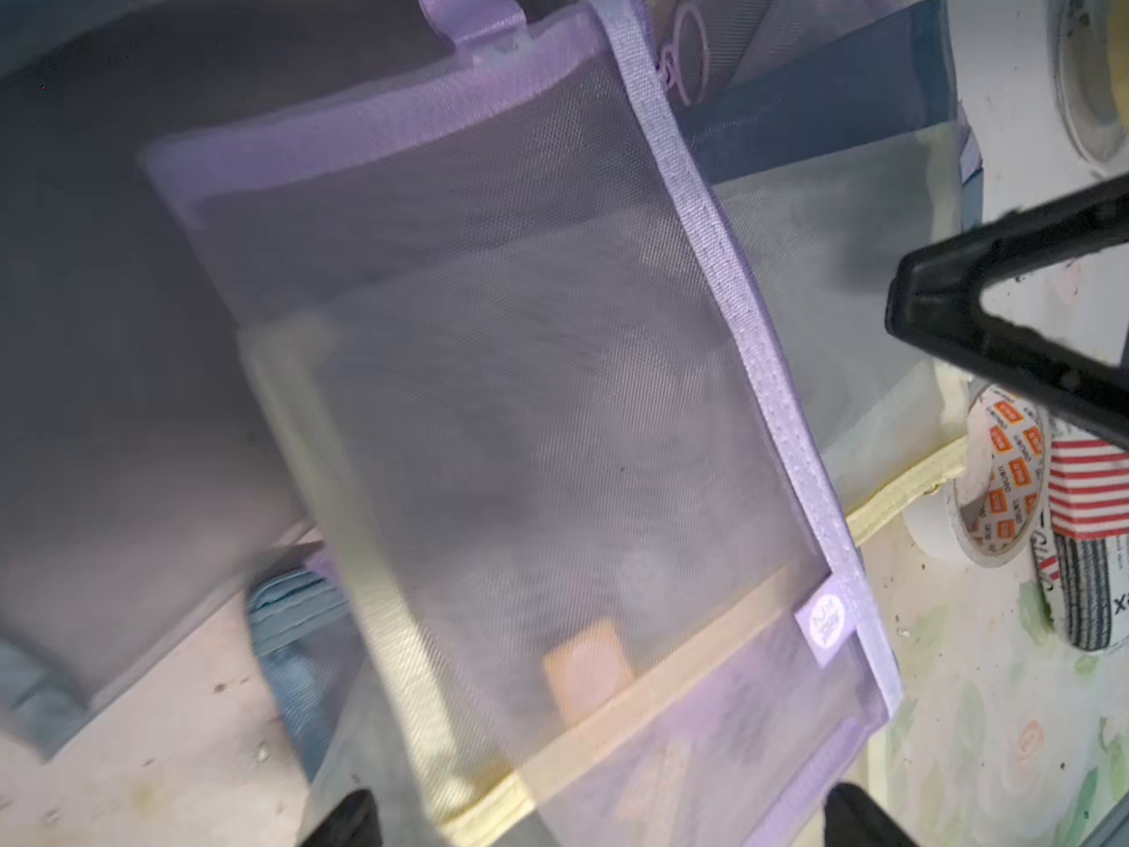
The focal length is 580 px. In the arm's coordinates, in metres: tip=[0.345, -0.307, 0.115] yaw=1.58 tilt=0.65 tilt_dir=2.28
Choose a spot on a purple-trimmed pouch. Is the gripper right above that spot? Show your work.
Purple-trimmed pouch: pixel (461, 237)
Spot straight below the gripper: (448, 609)
Error right in the image ≈ -0.008 m, after correcting for the viewing angle (in raw pixels, the point is right of the landing spot)
Error up in the image ≈ 0.091 m
Image right, in the arm's axes = (cos(yaw), sin(yaw)) = (cos(1.58), sin(1.58)) = (-0.009, 1.000)
Image up, in the arm's axes = (-sin(yaw), cos(yaw)) = (-1.000, -0.009)
Move = error right × image right + error up × image up = -0.008 × (-0.009, 1.000) + 0.091 × (-1.000, -0.009) = (-0.091, -0.009) m
Goal = tip + move = (0.345, -0.307) + (-0.091, -0.009) = (0.254, -0.316) m
Length of the move = √((-0.091)² + (-0.009)²) = 0.091 m
Lined up (within 0.02 m)? 0.091 ≥ 0.02, so no
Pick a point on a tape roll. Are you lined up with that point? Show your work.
Tape roll: pixel (996, 514)
Spot straight below the gripper: (448, 609)
Error right in the image ≈ 0.282 m
Error up in the image ≈ 0.003 m
Image right, in the arm's axes = (cos(yaw), sin(yaw)) = (cos(1.58), sin(1.58)) = (-0.009, 1.000)
Image up, in the arm's axes = (-sin(yaw), cos(yaw)) = (-1.000, -0.009)
Move = error right × image right + error up × image up = 0.282 × (-0.009, 1.000) + 0.003 × (-1.000, -0.009) = (-0.006, 0.282) m
Goal = tip + move = (0.345, -0.307) + (-0.006, 0.282) = (0.339, -0.025) m
Length of the move = √((-0.006)² + 0.282²) = 0.282 m
Lined up (within 0.02 m)? 0.282 ≥ 0.02, so no
